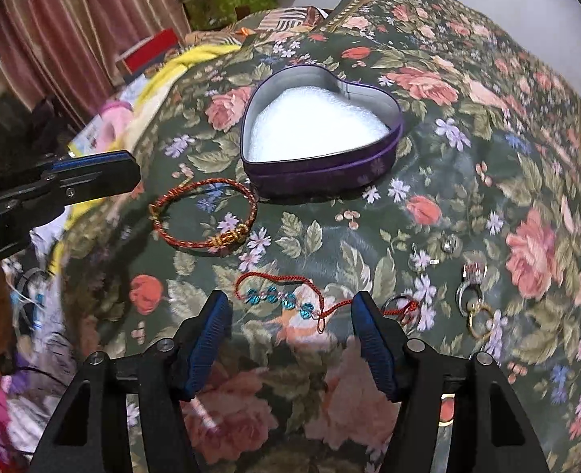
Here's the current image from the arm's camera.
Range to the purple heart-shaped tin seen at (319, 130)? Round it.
14 centimeters

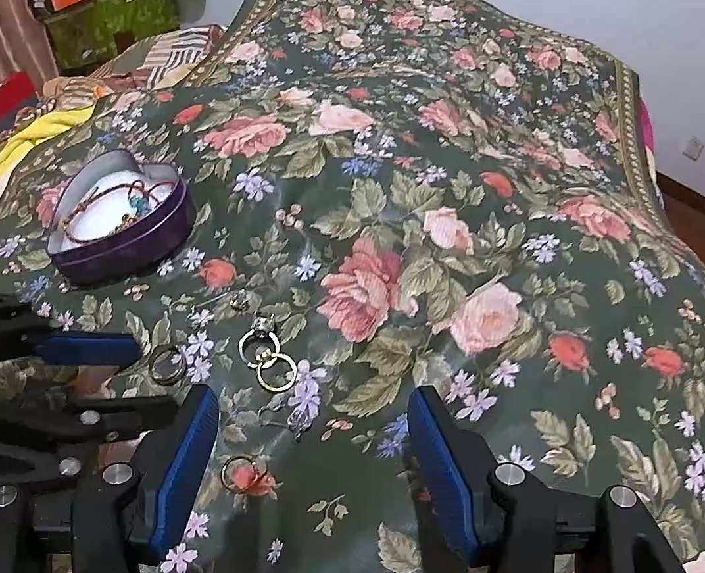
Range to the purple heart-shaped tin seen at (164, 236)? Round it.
23 centimeters

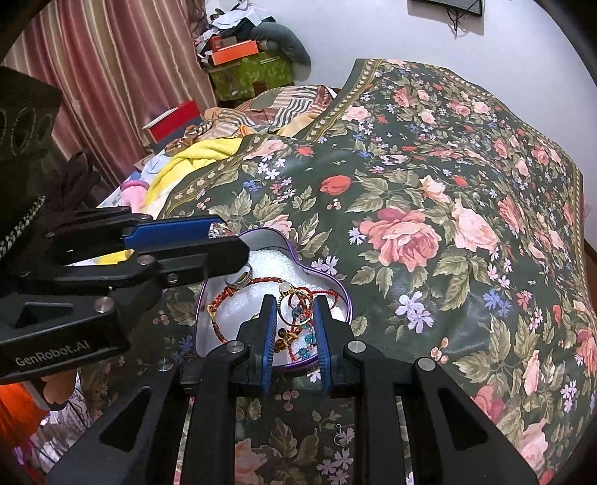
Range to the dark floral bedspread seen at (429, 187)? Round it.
18 centimeters

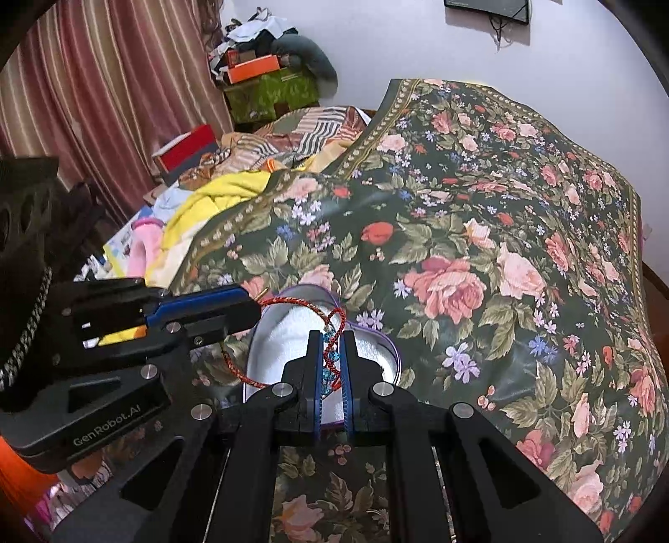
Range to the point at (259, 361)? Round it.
16 centimeters

